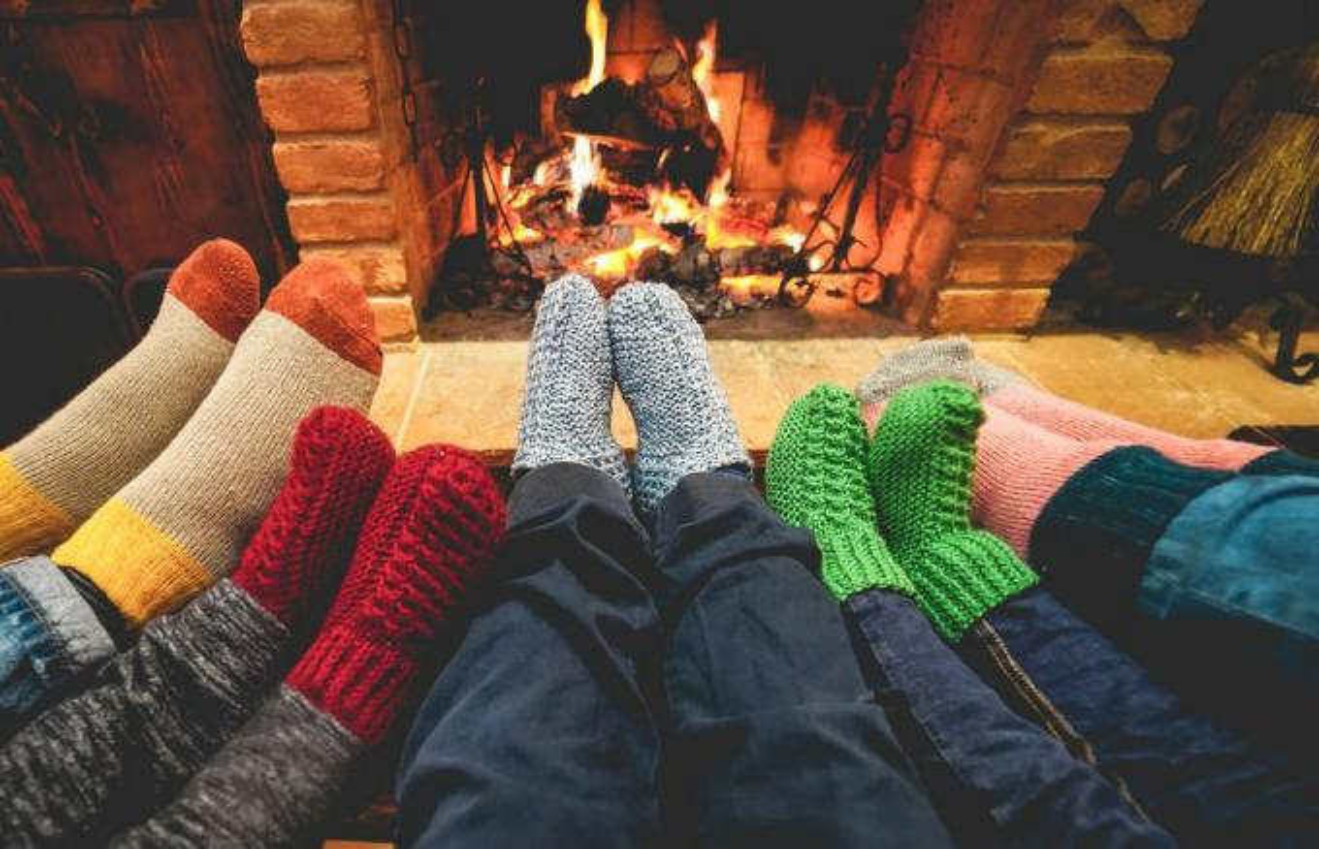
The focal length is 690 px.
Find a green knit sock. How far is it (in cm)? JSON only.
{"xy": [939, 506], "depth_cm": 47.8}
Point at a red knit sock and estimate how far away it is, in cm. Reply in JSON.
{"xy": [400, 586], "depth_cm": 37.3}
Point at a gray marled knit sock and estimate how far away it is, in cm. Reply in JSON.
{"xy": [670, 392], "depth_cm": 55.4}
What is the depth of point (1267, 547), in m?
0.34
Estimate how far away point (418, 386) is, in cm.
75.4
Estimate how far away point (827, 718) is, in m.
0.33
